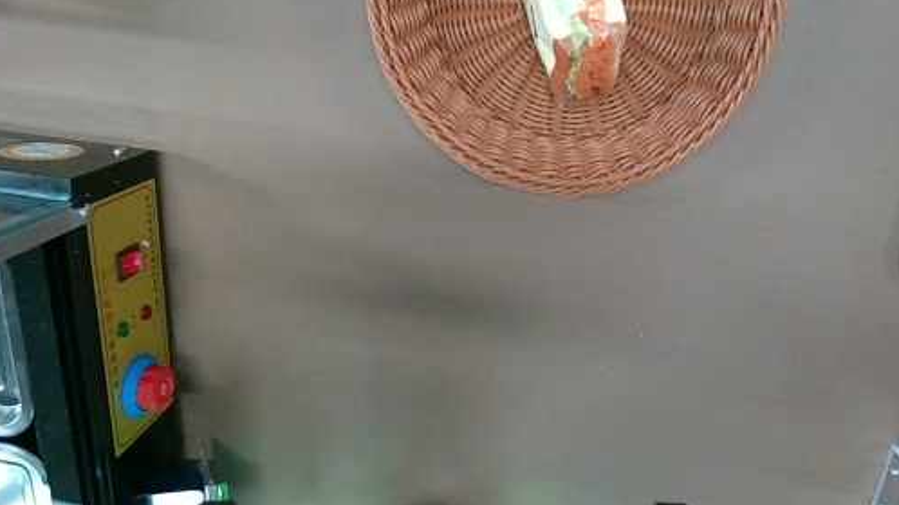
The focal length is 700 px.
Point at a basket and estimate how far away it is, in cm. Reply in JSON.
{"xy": [443, 64], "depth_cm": 54.9}
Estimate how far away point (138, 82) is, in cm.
58.7
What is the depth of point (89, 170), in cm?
52.3
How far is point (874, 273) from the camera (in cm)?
58.9
